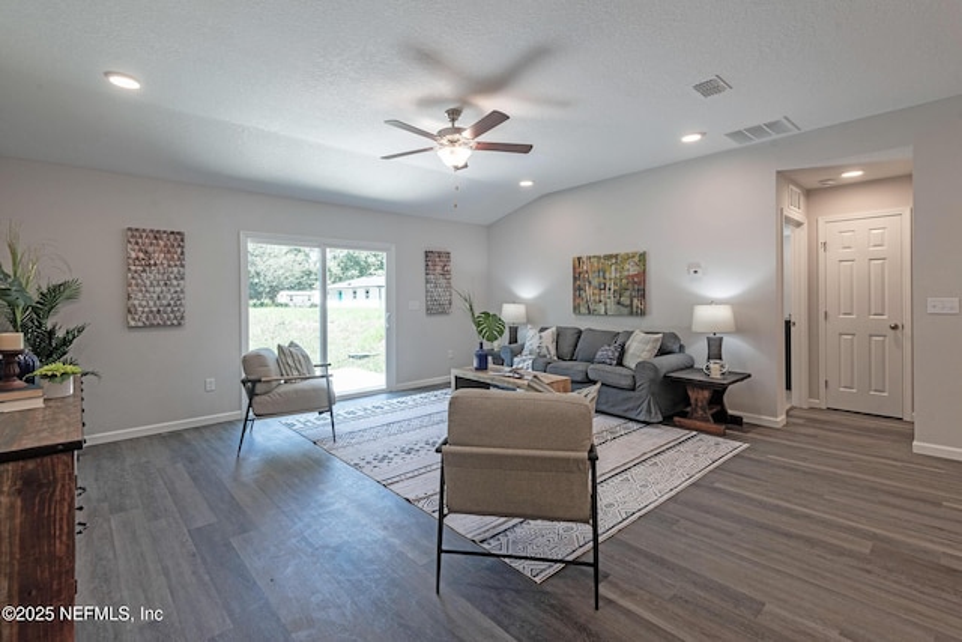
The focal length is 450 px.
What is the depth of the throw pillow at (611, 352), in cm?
501.2
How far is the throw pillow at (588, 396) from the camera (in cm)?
242.0
